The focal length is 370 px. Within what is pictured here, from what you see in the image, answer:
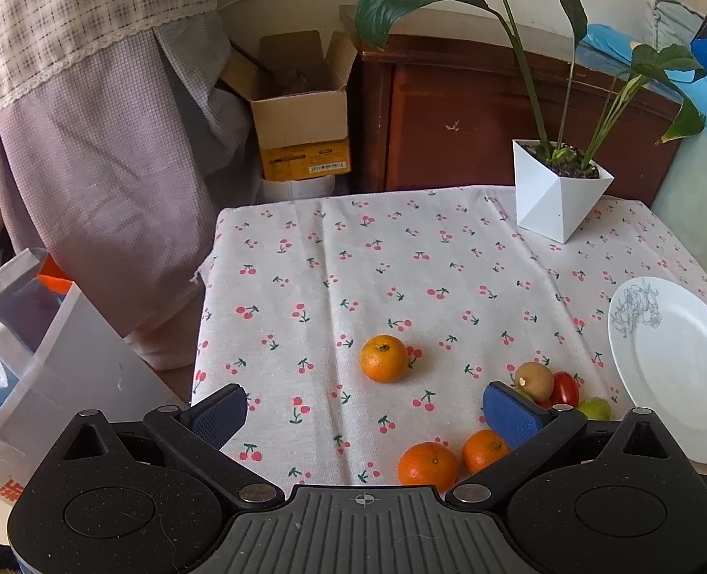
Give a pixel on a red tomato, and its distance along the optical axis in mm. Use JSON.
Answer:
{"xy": [564, 389], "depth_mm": 214}

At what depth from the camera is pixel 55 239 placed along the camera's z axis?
344mm

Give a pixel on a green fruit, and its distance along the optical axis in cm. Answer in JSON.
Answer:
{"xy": [595, 407], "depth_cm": 19.3}

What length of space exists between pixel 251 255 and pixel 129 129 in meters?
0.219

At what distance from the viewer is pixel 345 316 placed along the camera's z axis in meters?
0.272

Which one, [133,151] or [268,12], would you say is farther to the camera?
[268,12]

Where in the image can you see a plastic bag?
(33,362)

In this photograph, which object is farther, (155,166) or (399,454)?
(155,166)

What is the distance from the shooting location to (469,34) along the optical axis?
28.9cm

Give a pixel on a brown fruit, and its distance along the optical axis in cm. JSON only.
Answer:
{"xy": [534, 379], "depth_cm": 21.3}

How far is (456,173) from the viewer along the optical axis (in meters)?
0.388

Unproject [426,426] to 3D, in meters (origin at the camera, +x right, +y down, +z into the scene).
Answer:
(0.046, 0.088, 0.216)

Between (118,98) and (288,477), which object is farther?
(118,98)

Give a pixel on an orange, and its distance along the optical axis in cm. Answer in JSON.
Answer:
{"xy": [383, 358], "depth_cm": 22.4}

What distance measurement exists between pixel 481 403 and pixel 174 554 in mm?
219

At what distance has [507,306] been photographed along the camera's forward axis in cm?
28.2

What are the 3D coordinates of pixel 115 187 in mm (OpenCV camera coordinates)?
(-283, -121, 356)

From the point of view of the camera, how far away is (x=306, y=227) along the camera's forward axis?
34.3cm

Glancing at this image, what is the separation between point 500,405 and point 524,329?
0.169 meters

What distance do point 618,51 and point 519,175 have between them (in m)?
0.449

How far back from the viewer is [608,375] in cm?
23.5

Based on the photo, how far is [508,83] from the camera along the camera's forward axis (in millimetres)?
300
